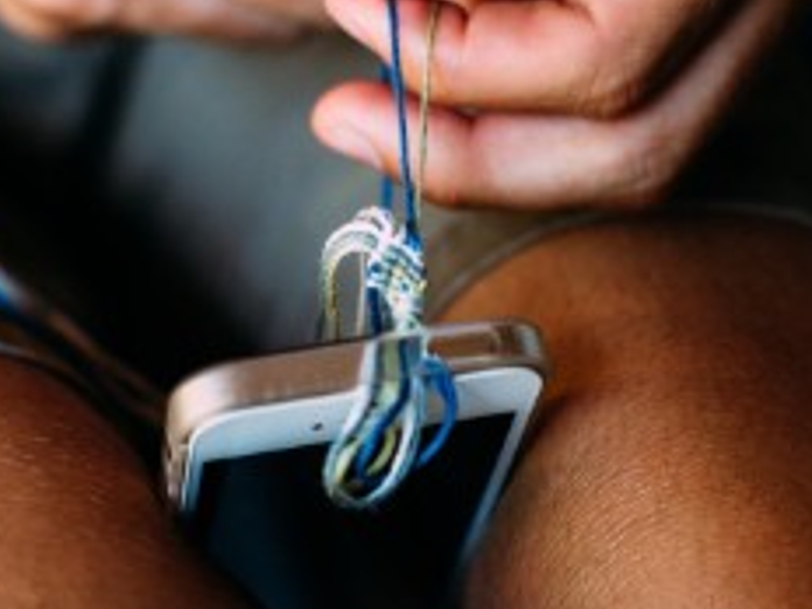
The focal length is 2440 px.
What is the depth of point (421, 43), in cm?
40.9
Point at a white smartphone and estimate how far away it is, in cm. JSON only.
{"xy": [292, 512], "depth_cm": 42.3}
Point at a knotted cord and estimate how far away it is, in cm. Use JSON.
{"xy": [386, 320], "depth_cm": 41.4}
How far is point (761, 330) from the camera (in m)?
0.420
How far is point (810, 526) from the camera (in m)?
0.394
